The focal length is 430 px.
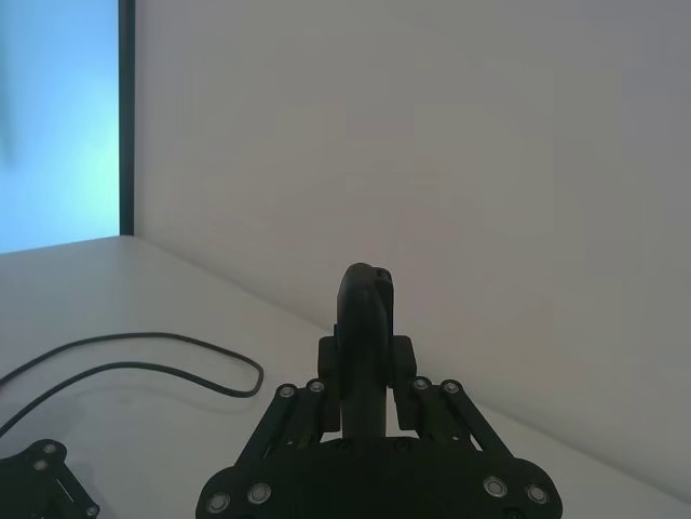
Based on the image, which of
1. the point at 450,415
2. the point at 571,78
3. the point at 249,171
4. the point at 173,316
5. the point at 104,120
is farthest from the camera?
the point at 104,120

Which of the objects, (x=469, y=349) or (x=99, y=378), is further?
(x=469, y=349)

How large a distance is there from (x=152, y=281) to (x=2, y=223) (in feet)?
3.085

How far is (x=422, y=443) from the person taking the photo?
0.111 metres

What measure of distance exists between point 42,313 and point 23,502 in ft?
1.027

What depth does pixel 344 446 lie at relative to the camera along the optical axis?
0.111 meters

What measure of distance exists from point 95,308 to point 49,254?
0.624 feet

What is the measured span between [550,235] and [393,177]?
0.556ft

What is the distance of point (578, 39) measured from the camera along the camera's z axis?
0.353 meters

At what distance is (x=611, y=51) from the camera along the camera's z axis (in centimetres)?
34.3

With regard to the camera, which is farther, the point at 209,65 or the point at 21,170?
the point at 21,170

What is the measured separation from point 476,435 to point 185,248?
0.639m

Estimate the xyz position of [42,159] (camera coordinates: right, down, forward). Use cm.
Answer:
(-72.2, -23.6, 100.4)

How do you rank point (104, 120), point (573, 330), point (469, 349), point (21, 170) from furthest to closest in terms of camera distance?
point (21, 170) → point (104, 120) → point (469, 349) → point (573, 330)

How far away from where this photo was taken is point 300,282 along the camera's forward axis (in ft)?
1.869

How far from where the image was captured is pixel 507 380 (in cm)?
44.5

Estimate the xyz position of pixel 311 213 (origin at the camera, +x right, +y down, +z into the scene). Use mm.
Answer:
(-43, -57, 537)

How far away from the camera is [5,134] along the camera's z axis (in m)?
1.075

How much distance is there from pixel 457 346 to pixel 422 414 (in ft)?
1.138

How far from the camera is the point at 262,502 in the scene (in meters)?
0.094

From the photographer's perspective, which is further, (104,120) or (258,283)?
(104,120)

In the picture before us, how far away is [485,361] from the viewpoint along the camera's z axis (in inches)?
17.87

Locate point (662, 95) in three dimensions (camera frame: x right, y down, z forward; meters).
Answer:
(0.248, -0.128, 0.331)
